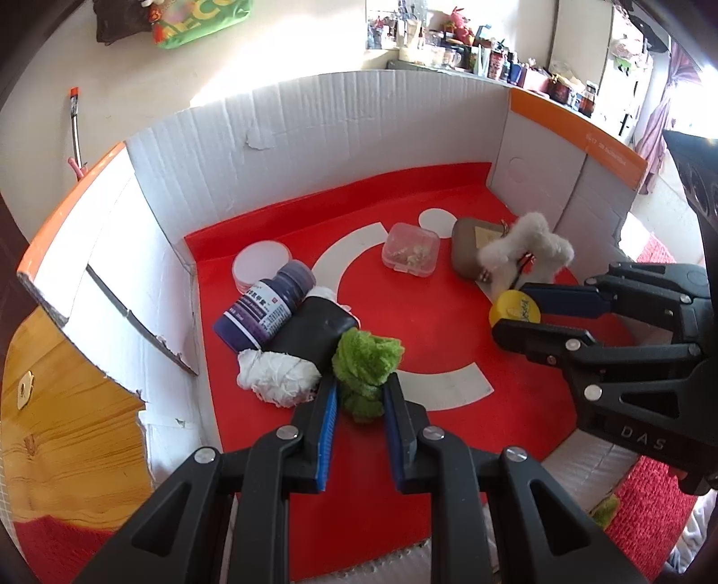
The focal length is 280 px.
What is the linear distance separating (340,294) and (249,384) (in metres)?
0.072

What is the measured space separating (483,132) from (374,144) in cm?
9.6

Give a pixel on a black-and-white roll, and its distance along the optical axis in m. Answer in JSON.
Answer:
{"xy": [305, 346], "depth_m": 0.118}

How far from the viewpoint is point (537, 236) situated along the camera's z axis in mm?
123

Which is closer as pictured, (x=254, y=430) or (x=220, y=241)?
(x=254, y=430)

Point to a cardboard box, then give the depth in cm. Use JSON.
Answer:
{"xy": [314, 135], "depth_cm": 14.2}

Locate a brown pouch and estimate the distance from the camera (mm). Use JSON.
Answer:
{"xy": [471, 242], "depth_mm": 156}

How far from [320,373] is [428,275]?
8.9 cm

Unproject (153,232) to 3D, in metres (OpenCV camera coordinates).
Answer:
(-0.120, -0.046, 0.122)

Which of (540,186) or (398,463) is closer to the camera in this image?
(398,463)

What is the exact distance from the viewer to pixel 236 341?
11.7 cm

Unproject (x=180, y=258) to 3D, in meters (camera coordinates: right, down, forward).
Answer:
(-0.121, -0.036, 0.156)

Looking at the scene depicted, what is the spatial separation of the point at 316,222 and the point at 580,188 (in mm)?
196

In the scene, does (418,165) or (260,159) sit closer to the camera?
(260,159)

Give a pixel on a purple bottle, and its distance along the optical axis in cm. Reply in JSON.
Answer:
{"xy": [264, 309], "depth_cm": 12.4}

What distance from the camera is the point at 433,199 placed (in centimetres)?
20.5

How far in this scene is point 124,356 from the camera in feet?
0.242

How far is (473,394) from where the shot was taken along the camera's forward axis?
0.122m

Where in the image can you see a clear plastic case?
(411,249)

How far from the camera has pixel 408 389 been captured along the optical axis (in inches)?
4.94

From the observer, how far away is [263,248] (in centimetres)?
16.1

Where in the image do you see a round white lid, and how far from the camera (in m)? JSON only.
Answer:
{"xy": [262, 263], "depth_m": 0.154}

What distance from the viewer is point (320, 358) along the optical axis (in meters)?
0.118
